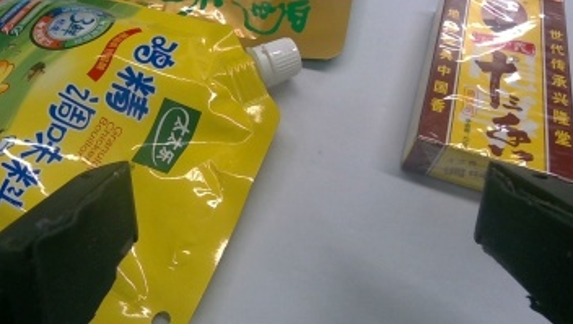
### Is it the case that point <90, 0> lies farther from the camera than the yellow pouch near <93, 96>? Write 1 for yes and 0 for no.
1

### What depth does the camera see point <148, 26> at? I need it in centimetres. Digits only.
18.1

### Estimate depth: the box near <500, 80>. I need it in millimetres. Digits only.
158

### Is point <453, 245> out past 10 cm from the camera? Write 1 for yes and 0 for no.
1

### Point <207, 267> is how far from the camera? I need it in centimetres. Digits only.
13.1

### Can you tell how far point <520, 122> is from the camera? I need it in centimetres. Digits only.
14.6

